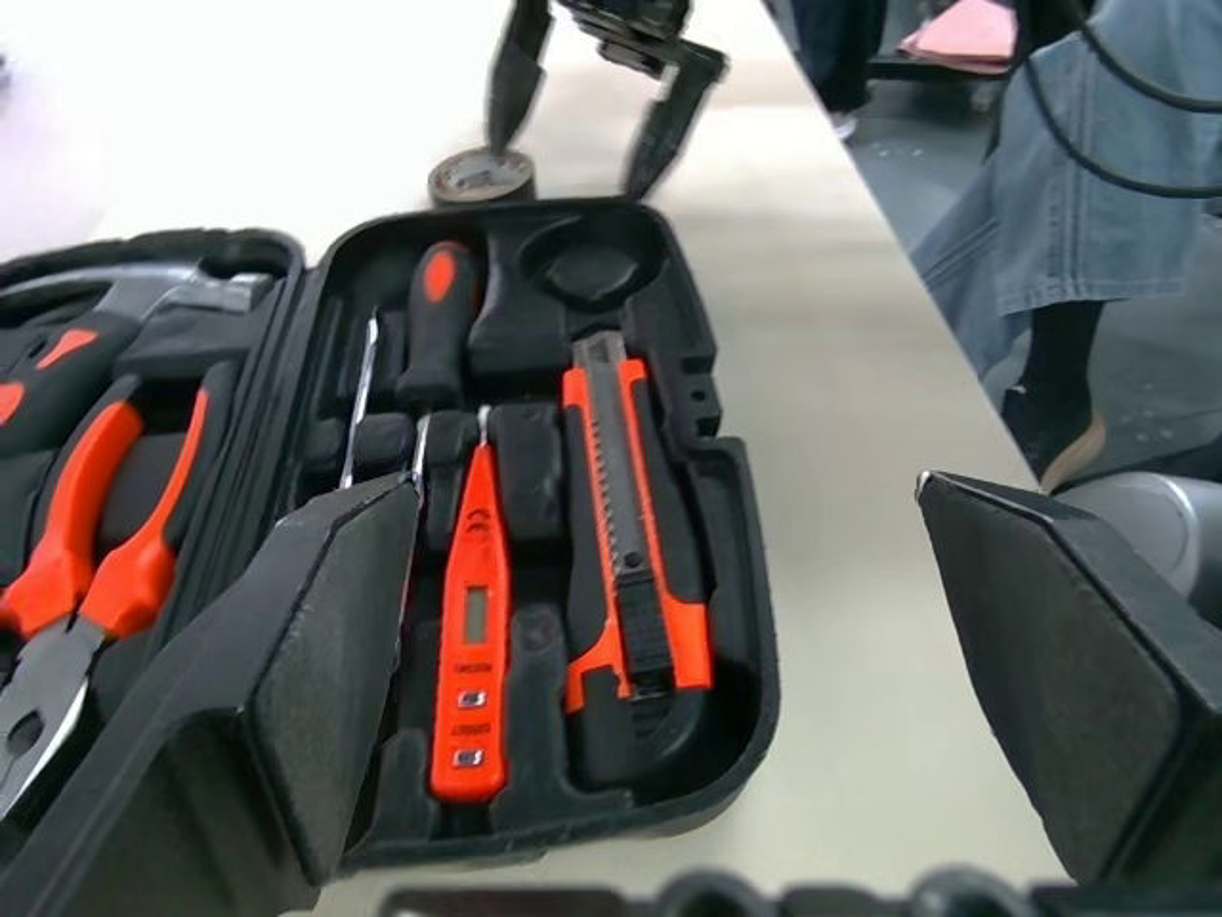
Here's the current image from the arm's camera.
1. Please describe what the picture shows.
The picture shows a black case of red and black hand tools on a pale table, with dark gripper jaws in the foreground, another gripper and a roll of tape behind the case, and a person in jeans at the right.
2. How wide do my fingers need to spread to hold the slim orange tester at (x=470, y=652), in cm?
1.7 cm.
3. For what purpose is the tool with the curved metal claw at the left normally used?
It is normally used for driving nails in and pulling them out.
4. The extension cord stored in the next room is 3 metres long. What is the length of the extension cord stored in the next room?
The extension cord is 3 metres long.
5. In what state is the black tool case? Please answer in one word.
Open
